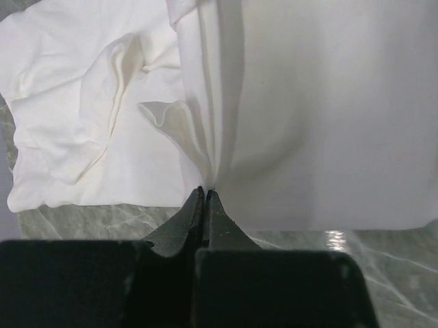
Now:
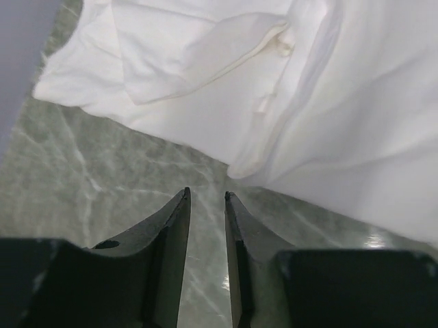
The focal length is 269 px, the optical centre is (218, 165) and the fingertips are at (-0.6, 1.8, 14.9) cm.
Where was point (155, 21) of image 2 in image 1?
[49, 103]
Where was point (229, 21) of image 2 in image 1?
[90, 71]
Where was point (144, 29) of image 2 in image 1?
[45, 115]
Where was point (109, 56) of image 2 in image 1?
[39, 151]
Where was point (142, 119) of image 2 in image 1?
[84, 194]
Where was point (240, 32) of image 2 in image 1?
[102, 76]
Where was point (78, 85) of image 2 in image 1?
[29, 189]
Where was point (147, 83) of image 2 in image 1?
[65, 163]
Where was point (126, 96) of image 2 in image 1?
[59, 182]
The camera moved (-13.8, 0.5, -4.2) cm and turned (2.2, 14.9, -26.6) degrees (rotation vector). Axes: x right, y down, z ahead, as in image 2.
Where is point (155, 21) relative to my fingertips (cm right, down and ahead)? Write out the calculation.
Same point in image 1: (49, 103)
Lens distortion: small
With the camera's turn undone = (49, 103) rotated by (-2.2, -14.9, 26.6) degrees = (-6, 1)
Disparity in x = -6 - 155 = -161 px
Pixels from centre = -6 - 218 = -224 px
Depth = (focal length * move right - pixels from centre * move ahead) / disparity = (269 * (-13.8) - (-224) * (-4.2)) / (-161) = (-3712.2 - 940.8) / (-161) = -4653 / (-161) = 28.9 cm
Right of the camera ≈ -6.8 cm
Down from the camera ≈ -15.7 cm
From the fingertips = (right, down, depth) - fingertips = (-6.8, -15.7, 28.9) - (-0.6, 1.8, 14.9) = (-6.2, -17.5, 14.0) cm
Would closing now pinch that exact spot? no
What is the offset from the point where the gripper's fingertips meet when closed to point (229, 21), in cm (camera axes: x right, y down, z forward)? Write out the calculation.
Same point in image 1: (90, 71)
Lens distortion: small
With the camera's turn undone = (90, 71) rotated by (-2.2, -14.9, 26.6) degrees = (62, -1)
Disparity in x = 62 - 229 = -167 px
Pixels from centre = 62 - 218 = -156 px
Depth = (focal length * move right - pixels from centre * move ahead) / disparity = (269 * (-13.8) - (-156) * (-4.2)) / (-167) = (-3712.2 - 655.2) / (-167) = -4367.4 / (-167) = 26.2 cm
Right of the camera ≈ 1.1 cm
Down from the camera ≈ -14.3 cm
From the fingertips = (right, down, depth) - fingertips = (1.1, -14.3, 26.2) - (-0.6, 1.8, 14.9) = (1.7, -16.1, 11.3) cm
Would closing now pinch that exact spot? no
